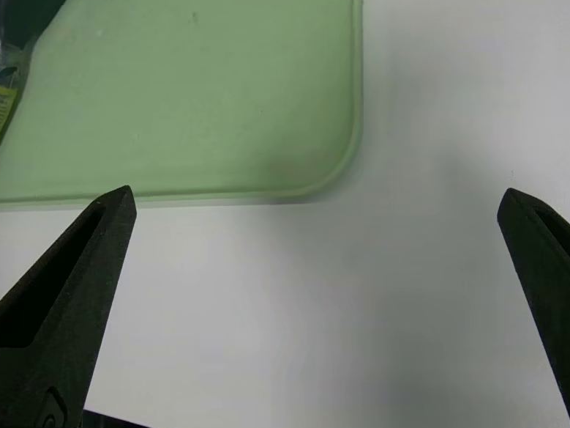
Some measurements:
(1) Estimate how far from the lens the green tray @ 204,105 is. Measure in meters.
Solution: About 0.285 m
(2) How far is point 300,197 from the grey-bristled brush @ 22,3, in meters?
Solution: About 0.249 m
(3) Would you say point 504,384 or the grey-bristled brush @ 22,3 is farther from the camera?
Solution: The grey-bristled brush @ 22,3
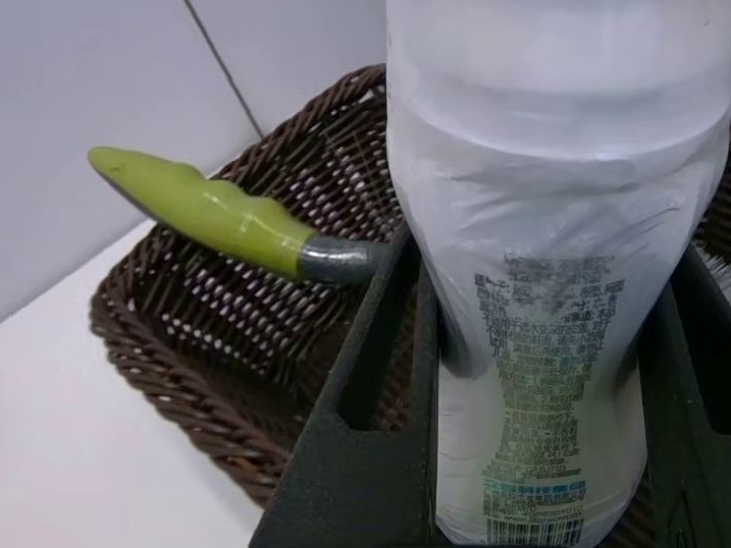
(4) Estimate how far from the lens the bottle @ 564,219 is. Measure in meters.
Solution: About 0.076 m
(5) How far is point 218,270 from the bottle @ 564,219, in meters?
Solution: About 0.271 m
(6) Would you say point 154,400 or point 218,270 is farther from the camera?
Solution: Point 218,270
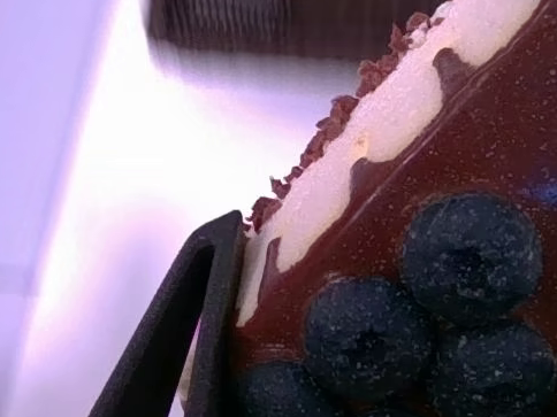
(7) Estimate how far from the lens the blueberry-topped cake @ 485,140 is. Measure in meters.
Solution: About 0.089 m
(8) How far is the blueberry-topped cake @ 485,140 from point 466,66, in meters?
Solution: About 0.009 m
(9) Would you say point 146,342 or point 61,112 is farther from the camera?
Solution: Point 61,112
